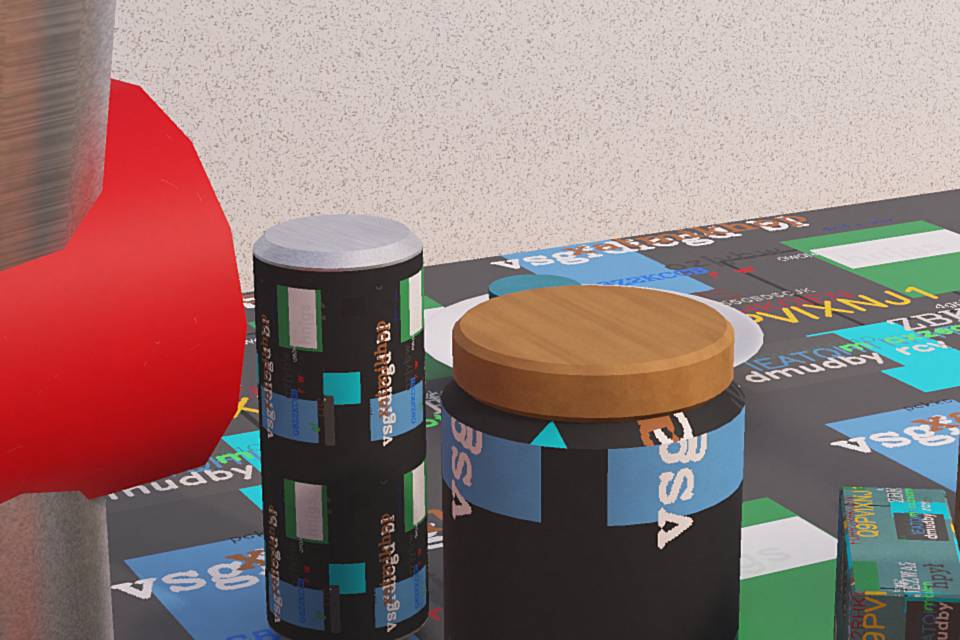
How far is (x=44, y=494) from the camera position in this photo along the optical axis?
1.712 ft

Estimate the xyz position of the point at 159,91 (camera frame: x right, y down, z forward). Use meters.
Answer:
(-0.162, -0.115, 1.152)

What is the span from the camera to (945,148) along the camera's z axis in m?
1.390

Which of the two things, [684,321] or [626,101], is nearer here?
[684,321]

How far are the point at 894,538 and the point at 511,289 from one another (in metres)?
0.181

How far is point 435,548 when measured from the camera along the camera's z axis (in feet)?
2.665

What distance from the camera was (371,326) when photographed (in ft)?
2.279

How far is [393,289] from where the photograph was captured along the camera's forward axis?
0.696m

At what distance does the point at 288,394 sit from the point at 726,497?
0.173 metres

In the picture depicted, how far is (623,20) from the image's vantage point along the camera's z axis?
1.264 metres

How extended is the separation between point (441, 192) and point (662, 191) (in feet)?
0.463

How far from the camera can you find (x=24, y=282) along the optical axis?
0.495m

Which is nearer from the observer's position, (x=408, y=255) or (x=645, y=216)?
(x=408, y=255)

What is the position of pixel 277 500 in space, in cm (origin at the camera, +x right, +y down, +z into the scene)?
(-6.4, 5.7, 71.9)

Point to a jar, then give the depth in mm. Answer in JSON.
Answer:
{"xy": [592, 468], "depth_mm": 561}

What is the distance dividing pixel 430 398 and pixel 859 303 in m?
0.242

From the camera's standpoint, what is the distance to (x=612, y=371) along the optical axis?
0.558m

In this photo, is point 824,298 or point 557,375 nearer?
point 557,375
